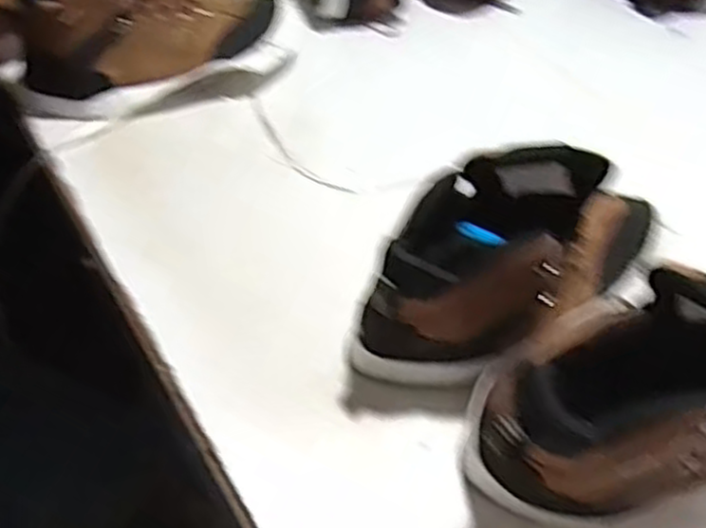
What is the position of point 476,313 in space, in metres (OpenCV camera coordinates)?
(0.081, 0.032, 0.514)

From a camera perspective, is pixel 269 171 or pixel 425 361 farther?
pixel 269 171

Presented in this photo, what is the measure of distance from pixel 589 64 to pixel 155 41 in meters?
0.529

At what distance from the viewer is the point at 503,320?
1.741 feet

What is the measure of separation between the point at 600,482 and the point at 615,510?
43 millimetres

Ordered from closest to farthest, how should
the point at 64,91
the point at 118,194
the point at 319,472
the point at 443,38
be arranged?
the point at 319,472 → the point at 118,194 → the point at 64,91 → the point at 443,38

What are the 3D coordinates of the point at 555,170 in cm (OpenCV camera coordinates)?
(12.9, -6.1, 50.1)

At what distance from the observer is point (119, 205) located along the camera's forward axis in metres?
0.633

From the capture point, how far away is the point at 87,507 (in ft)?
3.567

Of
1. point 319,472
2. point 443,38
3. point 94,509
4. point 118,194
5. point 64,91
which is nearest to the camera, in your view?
point 319,472

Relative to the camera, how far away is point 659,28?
3.282ft

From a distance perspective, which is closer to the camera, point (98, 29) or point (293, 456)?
point (293, 456)

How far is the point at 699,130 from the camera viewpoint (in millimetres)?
948

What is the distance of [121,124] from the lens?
0.715 m

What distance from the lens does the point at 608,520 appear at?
19.09 inches

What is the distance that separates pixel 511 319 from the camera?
53.1cm

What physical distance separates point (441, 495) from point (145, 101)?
0.467 m

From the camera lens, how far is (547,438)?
1.417 ft

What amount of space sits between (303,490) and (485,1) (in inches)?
28.65

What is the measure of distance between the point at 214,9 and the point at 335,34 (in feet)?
0.588

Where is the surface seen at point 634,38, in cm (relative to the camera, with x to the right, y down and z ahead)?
(34.9, -28.4, 98.2)

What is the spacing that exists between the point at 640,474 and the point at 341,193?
0.359m

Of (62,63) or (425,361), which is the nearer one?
(425,361)
